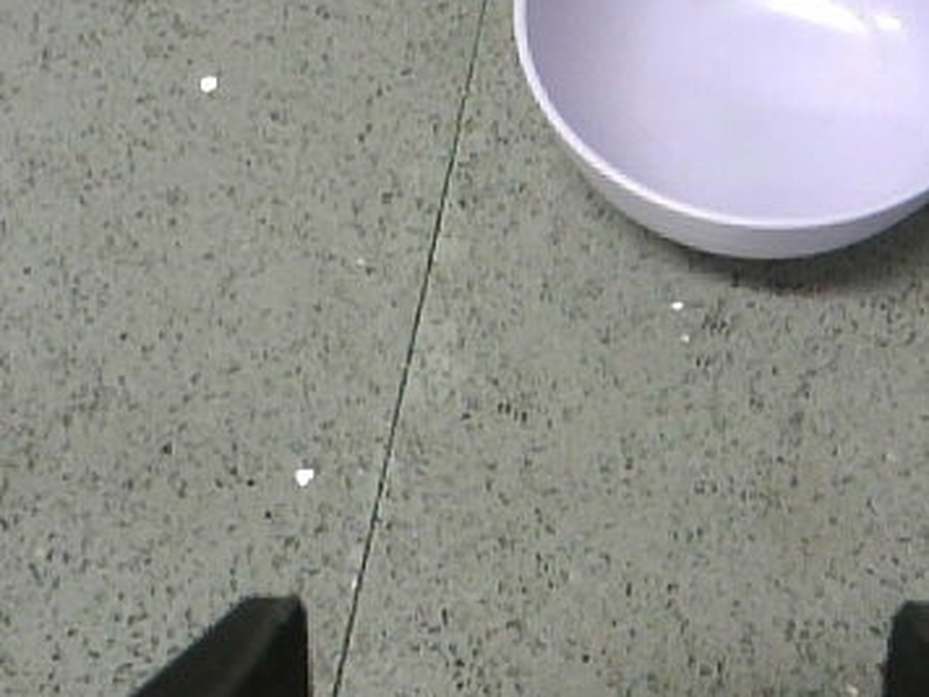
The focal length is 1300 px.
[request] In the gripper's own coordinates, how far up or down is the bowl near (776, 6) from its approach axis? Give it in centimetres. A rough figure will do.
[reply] Up by 3 cm.
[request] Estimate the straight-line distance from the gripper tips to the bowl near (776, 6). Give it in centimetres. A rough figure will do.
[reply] 30 cm.
